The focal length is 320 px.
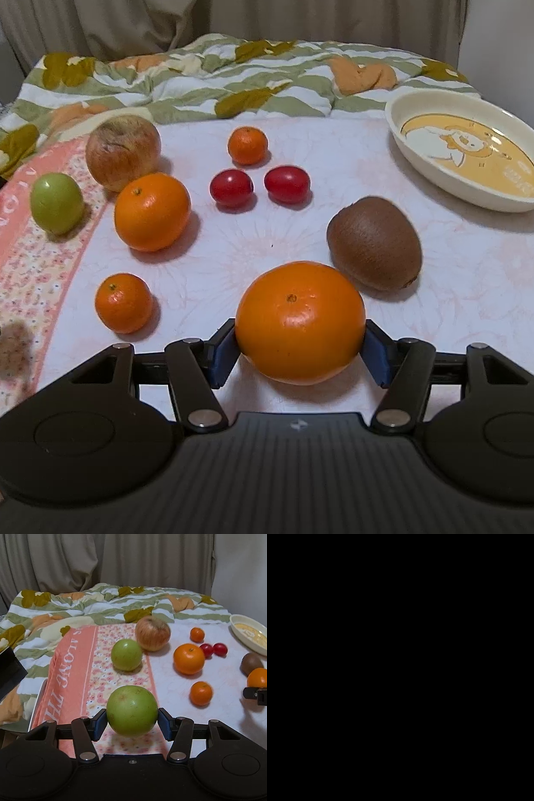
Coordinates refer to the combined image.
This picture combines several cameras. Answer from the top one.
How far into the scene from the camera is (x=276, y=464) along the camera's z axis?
0.047 m

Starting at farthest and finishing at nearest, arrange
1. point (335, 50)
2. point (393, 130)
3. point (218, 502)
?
1. point (335, 50)
2. point (393, 130)
3. point (218, 502)

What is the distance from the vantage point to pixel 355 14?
102.1 centimetres

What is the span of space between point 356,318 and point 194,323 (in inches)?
4.26

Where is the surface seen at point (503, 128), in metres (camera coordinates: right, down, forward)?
(0.278, -0.162, 0.278)

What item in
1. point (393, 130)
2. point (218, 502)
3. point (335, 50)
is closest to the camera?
point (218, 502)

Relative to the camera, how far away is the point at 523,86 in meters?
0.635

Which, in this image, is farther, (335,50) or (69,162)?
(335,50)

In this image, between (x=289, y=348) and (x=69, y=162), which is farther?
(x=69, y=162)

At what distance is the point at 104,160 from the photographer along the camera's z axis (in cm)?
23.1

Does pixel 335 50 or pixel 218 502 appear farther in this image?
pixel 335 50

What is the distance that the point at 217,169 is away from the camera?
28.0 centimetres

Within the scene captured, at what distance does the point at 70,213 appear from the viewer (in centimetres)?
24.0

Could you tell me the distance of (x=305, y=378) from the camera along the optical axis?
11.9 centimetres

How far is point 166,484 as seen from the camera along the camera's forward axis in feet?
0.134

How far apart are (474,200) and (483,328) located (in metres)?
0.105

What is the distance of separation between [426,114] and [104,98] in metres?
0.899

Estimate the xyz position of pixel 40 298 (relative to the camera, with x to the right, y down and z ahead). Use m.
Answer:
(-0.185, 0.028, 0.213)

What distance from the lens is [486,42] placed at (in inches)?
29.63

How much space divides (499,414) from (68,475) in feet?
0.268

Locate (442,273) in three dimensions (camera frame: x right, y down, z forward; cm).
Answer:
(11.9, 0.5, 19.6)

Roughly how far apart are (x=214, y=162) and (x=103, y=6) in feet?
4.366

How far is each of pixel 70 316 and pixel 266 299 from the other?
0.542ft
